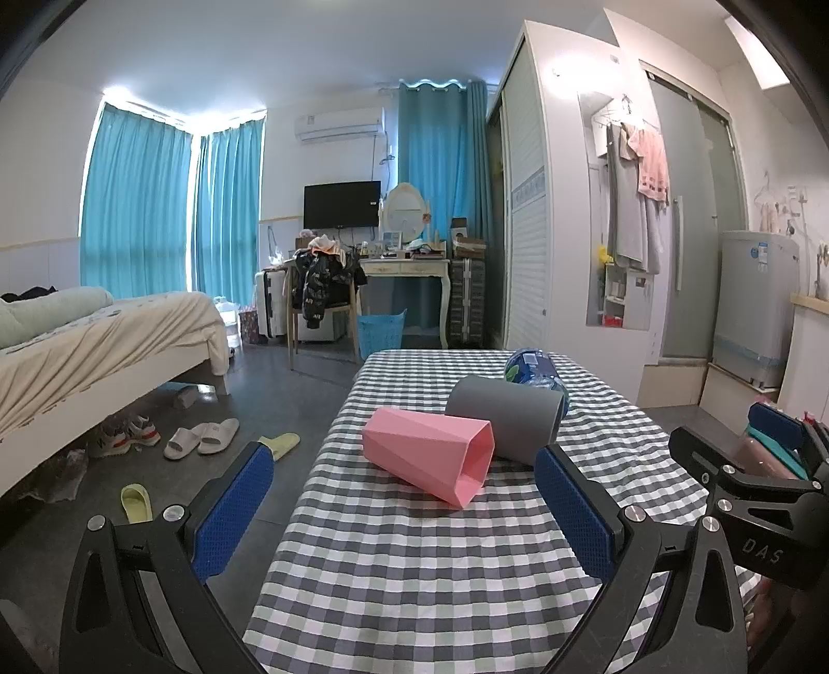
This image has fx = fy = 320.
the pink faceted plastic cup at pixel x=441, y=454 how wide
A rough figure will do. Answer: ~58 millimeters
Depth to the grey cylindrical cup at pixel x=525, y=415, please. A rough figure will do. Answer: ~247 millimeters
